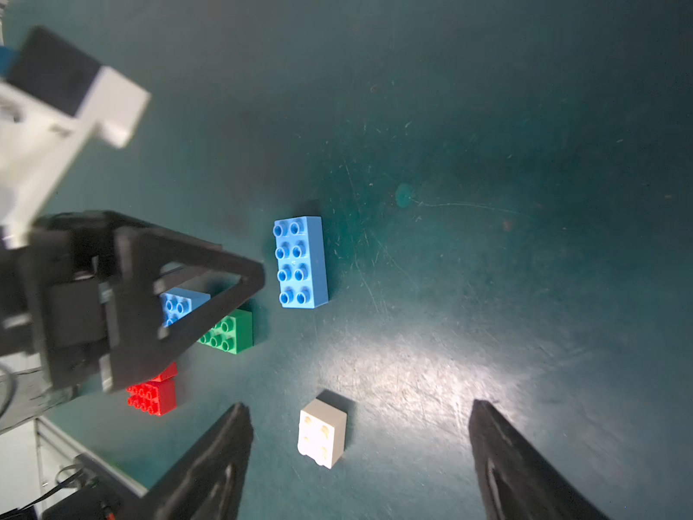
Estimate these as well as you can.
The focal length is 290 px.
- the reds @ [150, 395] depth value (m): 0.337
- the spot at [630, 33] z distance from camera (m): 0.146
- the spot at [451, 311] depth (from camera) (m): 0.194
- the spot at [421, 34] range from camera (m): 0.195
- the spot at [359, 195] depth value (m): 0.222
- the spot at [682, 66] distance from lens (m): 0.138
- the spot at [606, 329] depth estimate (m): 0.156
- the spot at [91, 442] distance from lens (m): 0.476
